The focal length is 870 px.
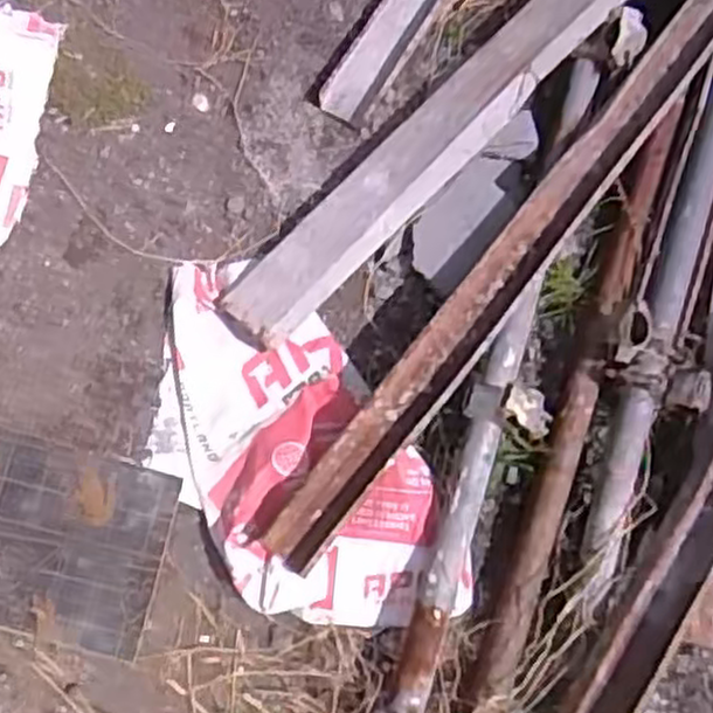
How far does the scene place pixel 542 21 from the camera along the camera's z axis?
1291 millimetres

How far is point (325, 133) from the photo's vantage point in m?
1.342

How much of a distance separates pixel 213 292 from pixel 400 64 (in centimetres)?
46.5

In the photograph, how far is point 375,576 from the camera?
1.239 metres

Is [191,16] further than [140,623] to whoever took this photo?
Yes

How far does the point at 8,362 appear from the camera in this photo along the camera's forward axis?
1196 mm

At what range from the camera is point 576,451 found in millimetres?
1304

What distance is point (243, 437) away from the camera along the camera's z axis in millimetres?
1232

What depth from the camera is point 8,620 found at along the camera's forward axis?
1130 millimetres

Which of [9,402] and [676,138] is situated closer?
[9,402]

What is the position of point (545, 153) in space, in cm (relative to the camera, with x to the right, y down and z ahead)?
(27.6, -30.4, 133.2)

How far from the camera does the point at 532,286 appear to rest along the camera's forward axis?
124.7cm

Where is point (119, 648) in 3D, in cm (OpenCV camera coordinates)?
(-31.7, 38.6, 115.4)

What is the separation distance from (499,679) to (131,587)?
49.5cm

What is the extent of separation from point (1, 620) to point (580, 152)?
3.401 feet

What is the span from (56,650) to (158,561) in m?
0.173

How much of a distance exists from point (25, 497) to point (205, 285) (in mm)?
391

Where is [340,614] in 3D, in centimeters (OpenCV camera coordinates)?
(-2.7, 35.1, 122.7)

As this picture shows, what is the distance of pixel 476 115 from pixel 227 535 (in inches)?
26.76

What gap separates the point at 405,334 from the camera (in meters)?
1.336
